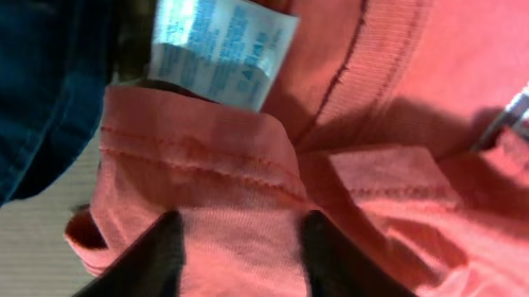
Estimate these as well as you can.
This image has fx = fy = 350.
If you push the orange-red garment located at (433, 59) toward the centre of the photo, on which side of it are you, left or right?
right

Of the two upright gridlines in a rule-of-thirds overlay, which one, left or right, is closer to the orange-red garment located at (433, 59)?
right

